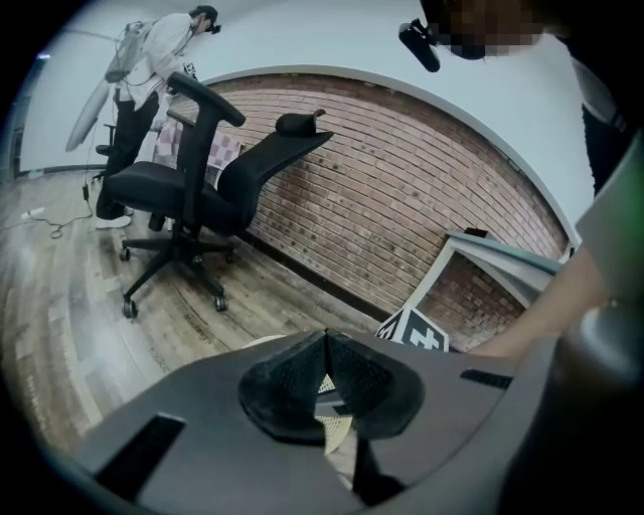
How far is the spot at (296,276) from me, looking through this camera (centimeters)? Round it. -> I'd say 110 cm.
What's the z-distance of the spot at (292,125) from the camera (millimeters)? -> Around 664 mm.
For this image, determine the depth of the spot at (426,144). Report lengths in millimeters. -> It's roughly 677 mm from the lens.
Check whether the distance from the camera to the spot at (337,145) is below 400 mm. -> No.
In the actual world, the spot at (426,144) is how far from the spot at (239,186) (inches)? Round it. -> Looks like 41 in.
